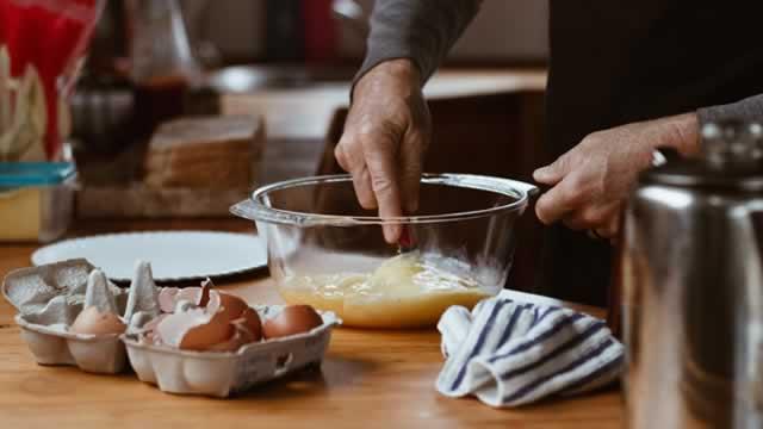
Q1. distance from camera to the clear glass bowl rim at pixel (347, 221)?
A1. 1.89 m

Q2. Find the distance between the brown egg at pixel (291, 322) and the clear glass bowl rim at pixel (347, 221).
A2. 0.20 m

Q3. depth of the point at (736, 188)
A3. 1.44 m

Q4. Let me know the depth of the blue and white striped towel at pixel (525, 350).
A4. 1.67 m

Q5. what is distance of the brown egg at pixel (291, 322) to the camera
A5. 1.72 m

Q6. The point at (450, 196) and the point at (689, 66): which is further from the camera?
A6. the point at (689, 66)

Q7. What's the 3D distance the point at (305, 358) to the blue and white striped towel at pixel (525, 350)?
A7. 0.18 m

